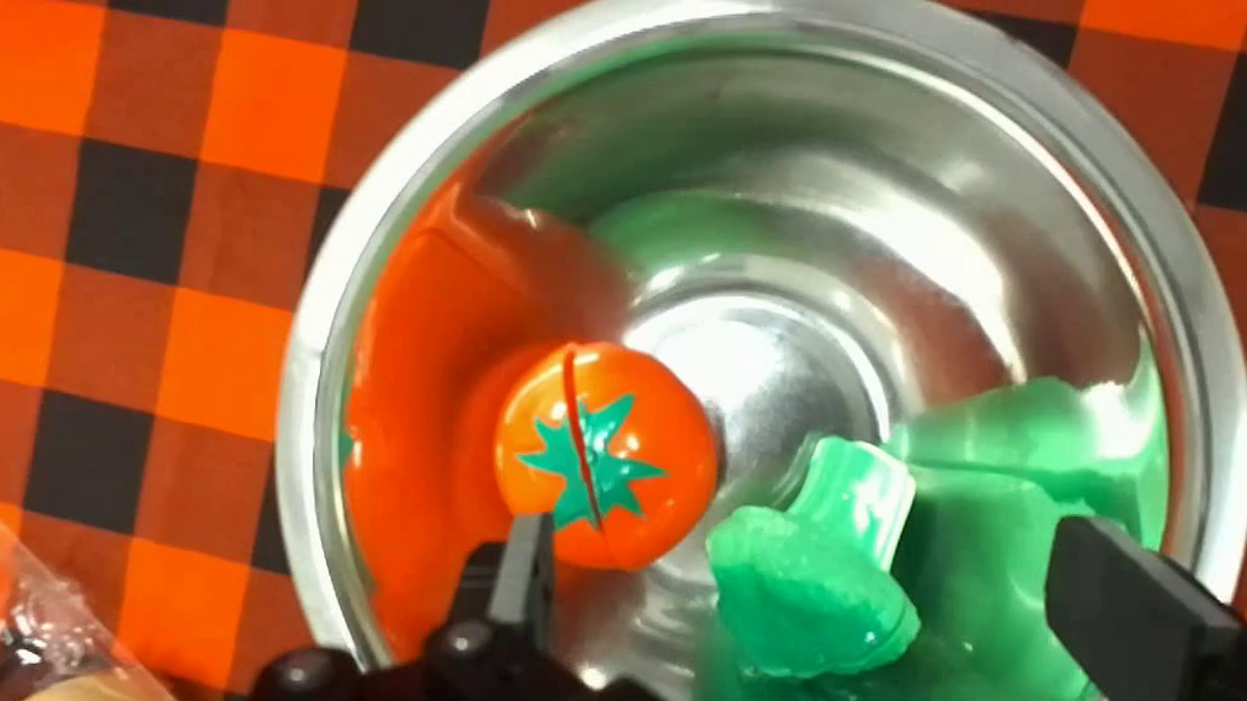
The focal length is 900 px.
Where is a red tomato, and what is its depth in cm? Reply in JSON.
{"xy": [607, 454], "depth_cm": 22.7}
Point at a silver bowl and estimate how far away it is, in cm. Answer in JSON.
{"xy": [1219, 369], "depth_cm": 17.2}
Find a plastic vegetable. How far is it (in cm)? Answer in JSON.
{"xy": [810, 589], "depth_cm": 20.6}
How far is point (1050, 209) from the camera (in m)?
0.19
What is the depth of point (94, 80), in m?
0.28
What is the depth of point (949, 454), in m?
0.23
